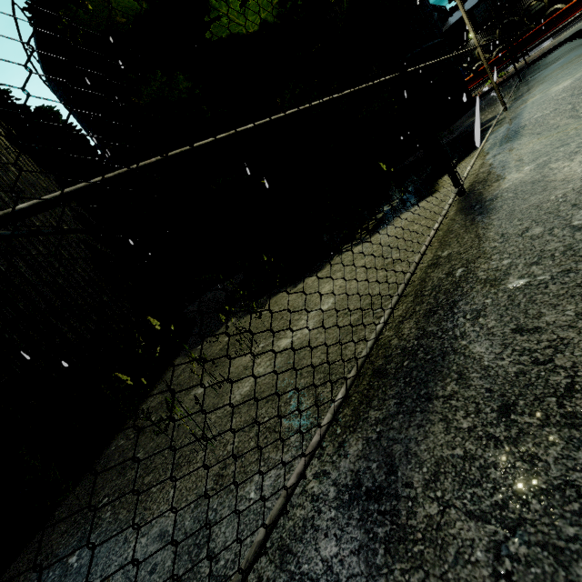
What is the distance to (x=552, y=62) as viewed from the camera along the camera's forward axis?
8.91 m

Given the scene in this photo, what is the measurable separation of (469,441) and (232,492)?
1214 millimetres

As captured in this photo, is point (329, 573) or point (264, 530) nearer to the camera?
point (329, 573)

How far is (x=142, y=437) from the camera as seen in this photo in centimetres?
308

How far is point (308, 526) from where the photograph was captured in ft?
3.76

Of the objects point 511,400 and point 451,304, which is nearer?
point 511,400

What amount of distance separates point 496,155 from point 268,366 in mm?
4171

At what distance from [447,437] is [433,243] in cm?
206

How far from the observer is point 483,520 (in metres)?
0.87

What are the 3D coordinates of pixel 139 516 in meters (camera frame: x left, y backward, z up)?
(0.99, -1.90, -1.47)

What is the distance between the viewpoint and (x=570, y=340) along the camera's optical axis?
119 centimetres

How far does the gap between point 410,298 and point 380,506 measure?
1430 millimetres

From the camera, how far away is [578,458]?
873 millimetres

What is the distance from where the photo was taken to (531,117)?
182 inches

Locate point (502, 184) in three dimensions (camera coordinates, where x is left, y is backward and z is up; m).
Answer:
(-2.16, -2.97, 1.09)

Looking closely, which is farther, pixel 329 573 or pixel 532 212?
pixel 532 212

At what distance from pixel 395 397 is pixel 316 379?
67 cm

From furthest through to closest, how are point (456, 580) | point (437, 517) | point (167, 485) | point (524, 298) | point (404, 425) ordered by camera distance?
point (167, 485) > point (524, 298) > point (404, 425) > point (437, 517) > point (456, 580)

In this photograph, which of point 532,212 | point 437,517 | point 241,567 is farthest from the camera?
point 532,212

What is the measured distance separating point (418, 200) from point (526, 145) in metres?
1.36

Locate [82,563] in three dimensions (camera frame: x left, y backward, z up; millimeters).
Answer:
(1325, -1848, -1729)

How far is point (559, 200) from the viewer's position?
81.7 inches

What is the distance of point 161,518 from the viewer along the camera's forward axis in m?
1.74
